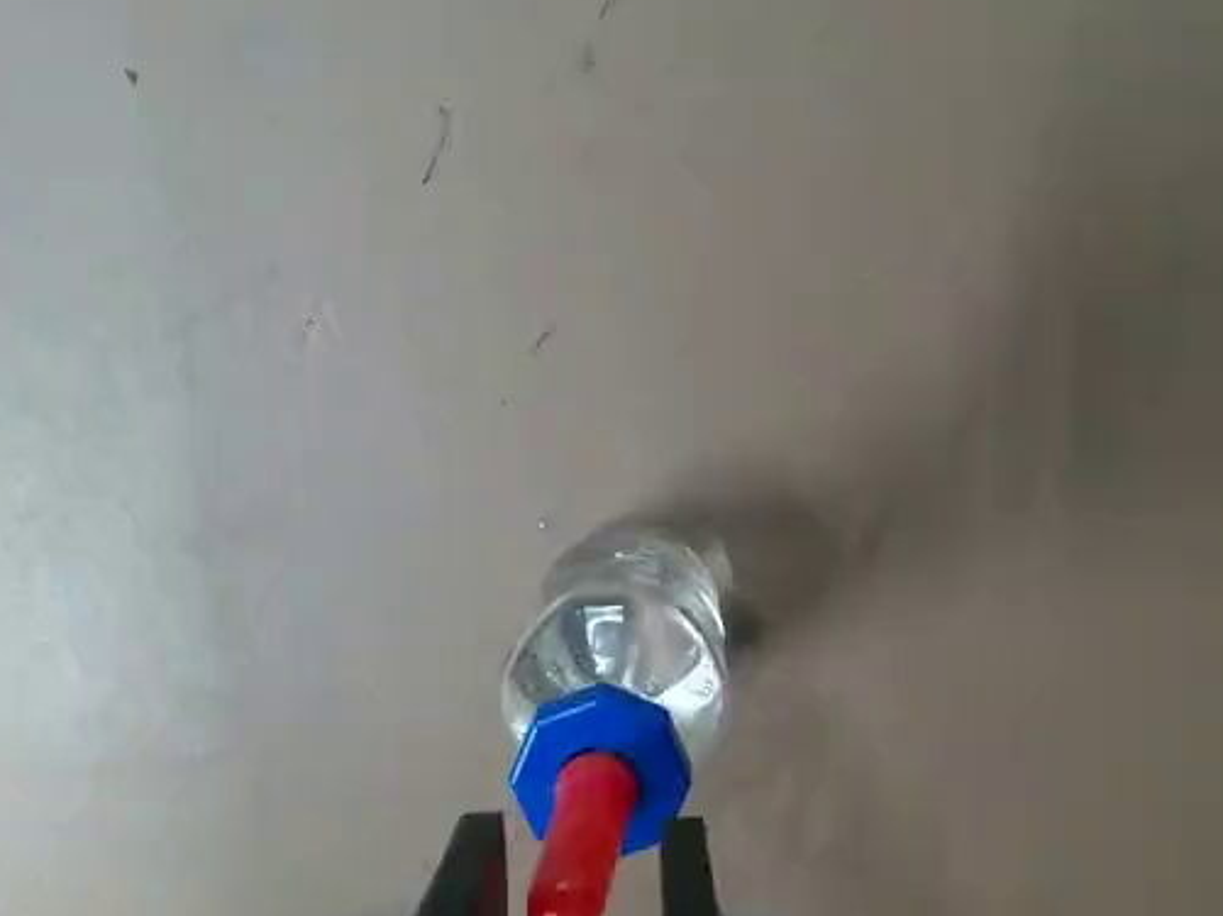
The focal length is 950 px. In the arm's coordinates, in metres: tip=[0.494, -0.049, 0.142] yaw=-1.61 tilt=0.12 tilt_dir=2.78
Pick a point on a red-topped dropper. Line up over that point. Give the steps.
Red-topped dropper: at (599, 785)
Spot straight below the gripper: (588, 849)
Gap right in the picture ≈ 0.000 m
Gap up in the picture ≈ 0.001 m
Picture right, in the arm's axes = (cos(yaw), sin(yaw)) = (cos(-1.61), sin(-1.61)) = (-0.039, -0.999)
Picture up, in the arm's axes = (-sin(yaw), cos(yaw)) = (0.999, -0.039)
Move = gap right × picture right + gap up × picture up = 0.000 × (-0.039, -0.999) + 0.001 × (0.999, -0.039) = (0.001, 0.000) m
Goal = tip + move = (0.494, -0.049) + (0.001, 0.000) = (0.495, -0.049) m
Length of the move = √(0.001² + 0.000²) = 0.001 m
Lined up before moving (within 0.02 m)? 0.001 < 0.02, so yes
